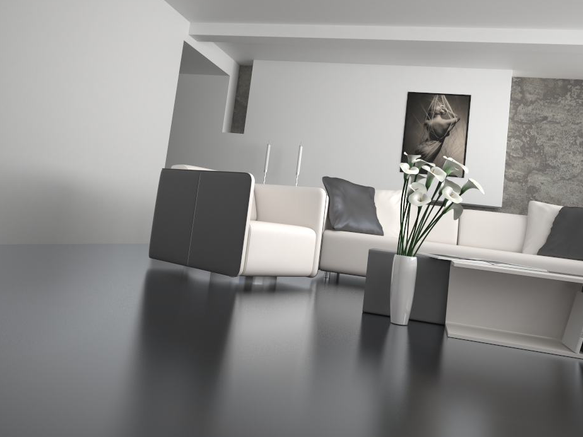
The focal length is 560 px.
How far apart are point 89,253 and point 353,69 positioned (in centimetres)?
423

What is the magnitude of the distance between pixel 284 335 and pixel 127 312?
1.93 feet

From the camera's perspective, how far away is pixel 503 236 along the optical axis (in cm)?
468

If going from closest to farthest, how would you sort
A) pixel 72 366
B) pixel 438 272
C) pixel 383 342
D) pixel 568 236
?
pixel 72 366, pixel 383 342, pixel 438 272, pixel 568 236

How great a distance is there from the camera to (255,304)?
2.67 metres

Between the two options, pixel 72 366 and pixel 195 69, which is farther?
pixel 195 69

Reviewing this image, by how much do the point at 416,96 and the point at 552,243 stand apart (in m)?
2.91

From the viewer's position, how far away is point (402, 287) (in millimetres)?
2580

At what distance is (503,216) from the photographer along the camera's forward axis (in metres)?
4.76

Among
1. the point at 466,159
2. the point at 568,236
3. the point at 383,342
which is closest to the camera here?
the point at 383,342

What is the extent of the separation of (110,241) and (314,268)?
233 centimetres

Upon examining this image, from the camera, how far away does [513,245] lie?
4640 millimetres

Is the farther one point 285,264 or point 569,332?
point 285,264

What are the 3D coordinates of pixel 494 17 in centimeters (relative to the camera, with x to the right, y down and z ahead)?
(189, -185, 498)

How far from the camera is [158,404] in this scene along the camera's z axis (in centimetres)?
118

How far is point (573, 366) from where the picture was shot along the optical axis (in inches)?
84.1

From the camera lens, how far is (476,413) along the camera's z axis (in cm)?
139

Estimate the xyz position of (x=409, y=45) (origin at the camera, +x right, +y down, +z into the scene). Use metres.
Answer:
(1.22, -1.78, 5.60)

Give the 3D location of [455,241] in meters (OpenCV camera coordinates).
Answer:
(1.38, 0.19, 4.74)

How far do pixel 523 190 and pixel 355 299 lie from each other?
4.14m

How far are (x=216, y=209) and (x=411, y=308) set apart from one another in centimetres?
131

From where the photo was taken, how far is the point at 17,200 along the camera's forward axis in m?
4.02

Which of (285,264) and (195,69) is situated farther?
(195,69)
